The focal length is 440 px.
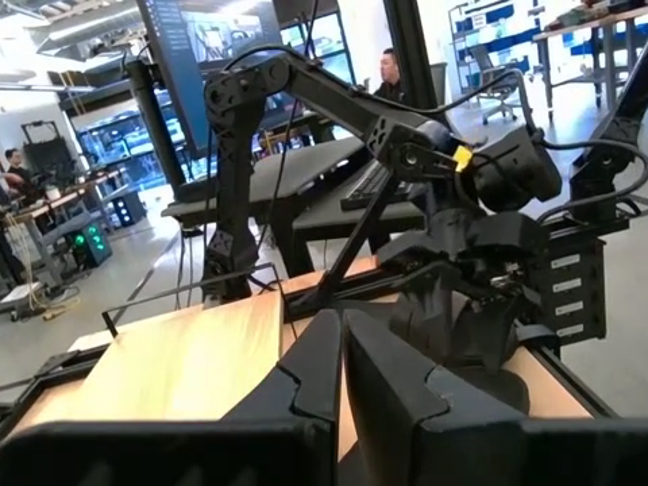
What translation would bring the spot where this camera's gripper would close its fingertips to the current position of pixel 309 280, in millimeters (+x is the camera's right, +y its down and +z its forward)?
(-31, 49, 702)

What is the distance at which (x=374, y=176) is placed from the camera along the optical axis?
1089 mm

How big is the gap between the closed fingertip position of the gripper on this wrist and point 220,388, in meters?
0.261

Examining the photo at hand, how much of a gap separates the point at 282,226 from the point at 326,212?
113 millimetres

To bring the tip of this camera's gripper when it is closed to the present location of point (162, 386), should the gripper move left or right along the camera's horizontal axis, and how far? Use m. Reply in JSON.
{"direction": "left", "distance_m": 0.140}

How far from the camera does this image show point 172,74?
0.992 metres

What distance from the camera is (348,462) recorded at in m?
0.422

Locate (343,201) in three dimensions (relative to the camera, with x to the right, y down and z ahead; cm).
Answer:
(4.1, -9.1, 97.4)

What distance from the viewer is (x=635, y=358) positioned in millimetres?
1720

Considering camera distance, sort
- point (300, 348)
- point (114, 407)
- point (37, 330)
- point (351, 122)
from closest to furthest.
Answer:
point (300, 348), point (114, 407), point (351, 122), point (37, 330)

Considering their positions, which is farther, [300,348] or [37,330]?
[37,330]

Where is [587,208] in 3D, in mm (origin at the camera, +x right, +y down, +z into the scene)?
(425, -55, 731)

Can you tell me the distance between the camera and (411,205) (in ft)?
2.956

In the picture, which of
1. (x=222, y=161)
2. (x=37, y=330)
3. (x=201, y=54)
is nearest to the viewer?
(x=222, y=161)

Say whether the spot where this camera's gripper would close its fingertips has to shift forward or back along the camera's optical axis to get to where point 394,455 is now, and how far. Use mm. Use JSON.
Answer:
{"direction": "back", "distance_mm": 41}

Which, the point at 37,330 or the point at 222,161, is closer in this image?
the point at 222,161

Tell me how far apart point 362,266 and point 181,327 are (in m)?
0.413

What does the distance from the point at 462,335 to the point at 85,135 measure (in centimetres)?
573.4

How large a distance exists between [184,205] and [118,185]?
4743 mm

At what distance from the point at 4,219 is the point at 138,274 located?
4.497 ft

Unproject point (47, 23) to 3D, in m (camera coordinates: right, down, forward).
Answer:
(-3.139, -2.496, 4.747)

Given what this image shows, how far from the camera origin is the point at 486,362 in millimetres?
472

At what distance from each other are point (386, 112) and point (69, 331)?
3.418 meters

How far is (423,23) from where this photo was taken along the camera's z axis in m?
0.608

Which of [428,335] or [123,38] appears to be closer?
[428,335]

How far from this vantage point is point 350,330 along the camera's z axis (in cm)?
9.4

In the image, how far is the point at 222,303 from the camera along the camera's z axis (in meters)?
0.696
